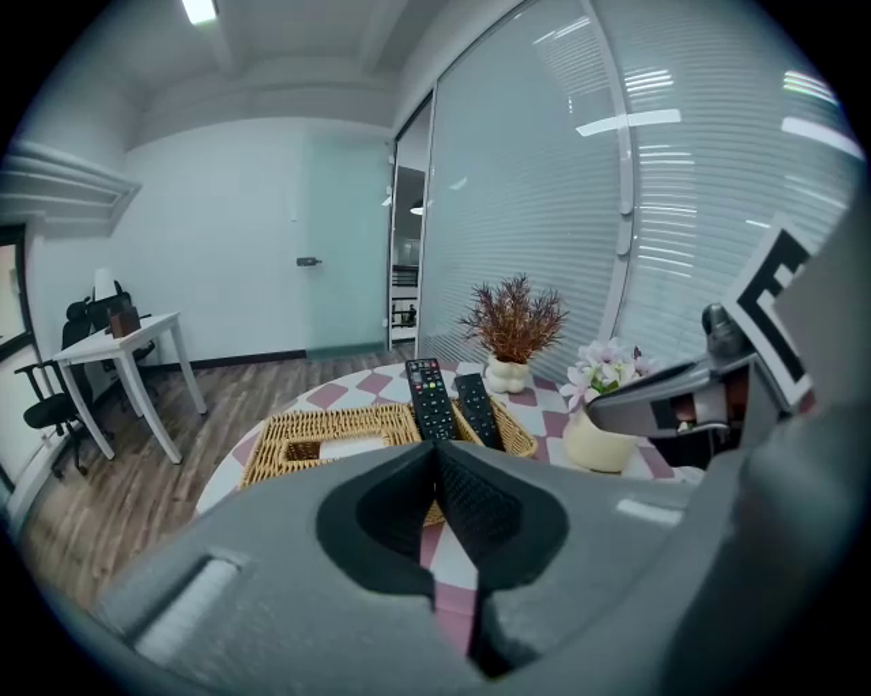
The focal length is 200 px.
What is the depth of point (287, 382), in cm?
159.1
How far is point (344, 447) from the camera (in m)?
0.19
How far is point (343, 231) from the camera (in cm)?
174.7
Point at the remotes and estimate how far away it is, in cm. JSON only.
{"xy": [428, 397], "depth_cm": 26.8}
